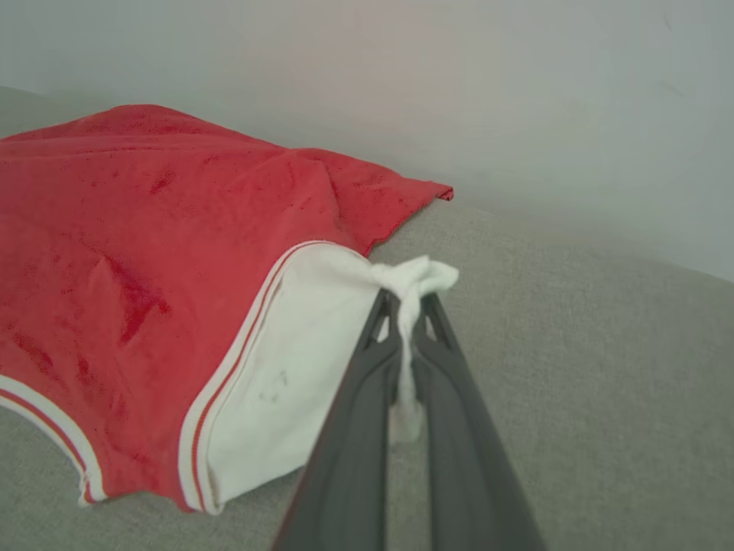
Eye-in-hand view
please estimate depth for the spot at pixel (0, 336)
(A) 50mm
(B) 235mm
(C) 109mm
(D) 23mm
B
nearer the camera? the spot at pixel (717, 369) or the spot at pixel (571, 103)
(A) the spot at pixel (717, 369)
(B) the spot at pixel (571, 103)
A
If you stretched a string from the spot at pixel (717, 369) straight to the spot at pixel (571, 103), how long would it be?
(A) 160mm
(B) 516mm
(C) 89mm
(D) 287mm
D
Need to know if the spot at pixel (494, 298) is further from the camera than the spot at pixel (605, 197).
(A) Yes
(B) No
B
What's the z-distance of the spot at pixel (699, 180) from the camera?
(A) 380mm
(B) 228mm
A
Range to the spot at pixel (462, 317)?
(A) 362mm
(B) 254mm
B
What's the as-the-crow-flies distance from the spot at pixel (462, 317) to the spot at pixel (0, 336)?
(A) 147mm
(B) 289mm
B
